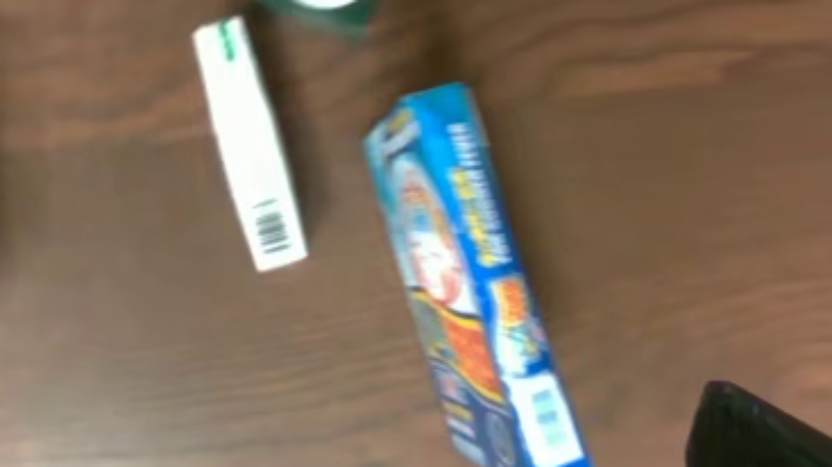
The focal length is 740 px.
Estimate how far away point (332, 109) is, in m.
0.41
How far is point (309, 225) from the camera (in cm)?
39.6
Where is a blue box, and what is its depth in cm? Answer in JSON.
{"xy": [479, 289], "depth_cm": 29.3}
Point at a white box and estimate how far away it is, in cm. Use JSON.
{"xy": [252, 171], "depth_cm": 34.8}
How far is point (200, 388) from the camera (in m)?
0.38
